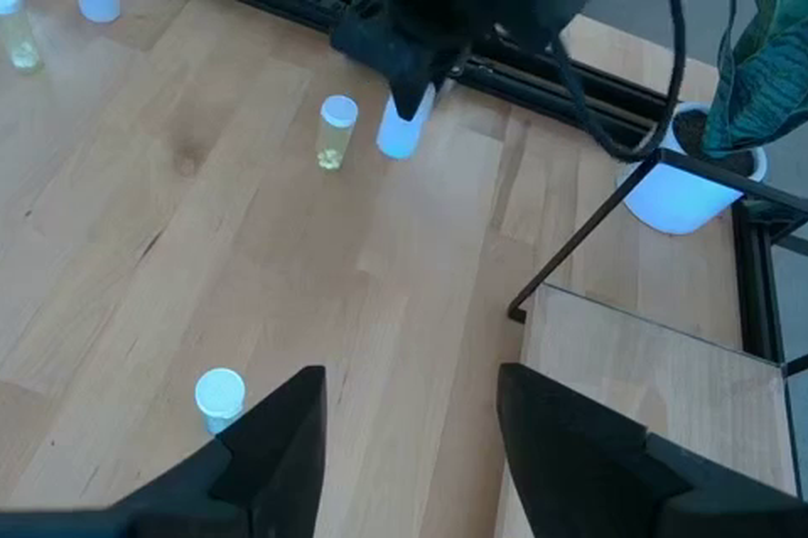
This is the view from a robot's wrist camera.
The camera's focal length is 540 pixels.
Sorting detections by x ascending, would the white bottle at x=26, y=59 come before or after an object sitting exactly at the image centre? before
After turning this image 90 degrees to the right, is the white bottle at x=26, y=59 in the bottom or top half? top
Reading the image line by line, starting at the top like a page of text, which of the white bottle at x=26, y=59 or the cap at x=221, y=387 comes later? the cap
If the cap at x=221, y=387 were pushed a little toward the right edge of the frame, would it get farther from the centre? no
